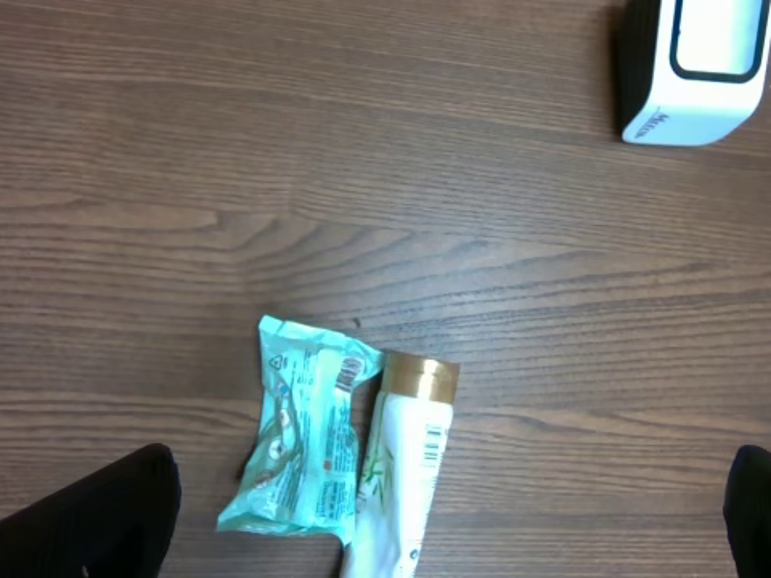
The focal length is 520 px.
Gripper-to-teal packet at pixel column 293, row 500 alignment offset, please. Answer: Translate 89 mm to the left and 172 mm down.
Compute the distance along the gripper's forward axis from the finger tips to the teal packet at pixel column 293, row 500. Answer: Around 148 mm forward.
